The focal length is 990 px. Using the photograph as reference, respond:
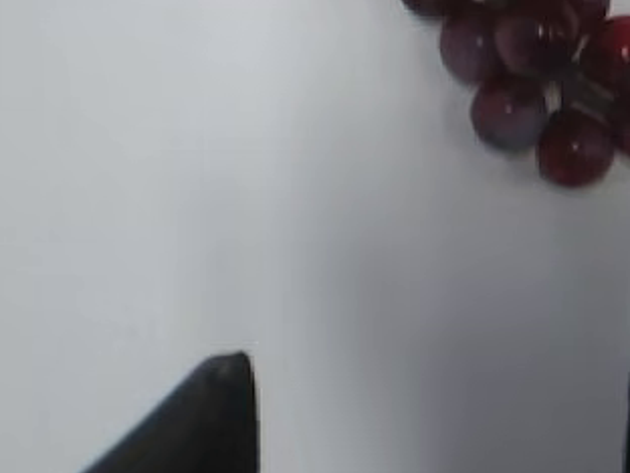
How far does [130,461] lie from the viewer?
96 mm

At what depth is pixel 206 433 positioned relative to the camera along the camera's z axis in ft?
0.331

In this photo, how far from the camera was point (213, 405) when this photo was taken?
10.6 centimetres

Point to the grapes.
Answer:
(519, 13)

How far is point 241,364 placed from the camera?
0.119 m
